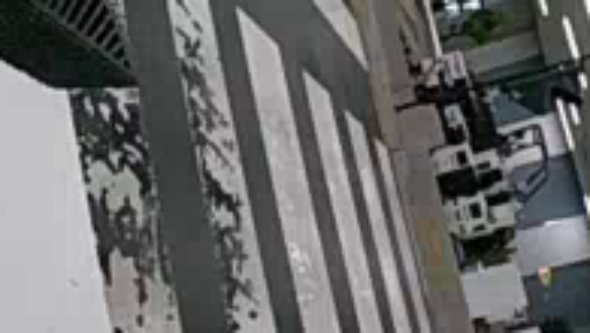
Q1. Give me the direct distance from the point at 192,286 to the point at 497,307. Report lengths in meters.
A1. 7.00 metres

Q2. Give the depth of the point at 497,307 relative to the camera. Report lengths in meters.
A2. 8.35 metres

Q3. I need to know: is the point at 461,22 nearer the camera than the point at 192,286 is?
A3. nope

Q4. Determine the distance from the point at 455,295 to the point at 461,22. Report lengths in meters.
A4. 9.56 metres

Q5. Estimate the true distance between the point at 331,304 and the point at 346,98. Report lengths in meters.
A5. 2.32 metres

Q6. What's the depth to the point at 331,304? Report lengths in meters.
A6. 3.49 metres

Q7. At what distance from the camera does the point at 346,98 appear? Report lengths in meters.
A7. 5.41 metres

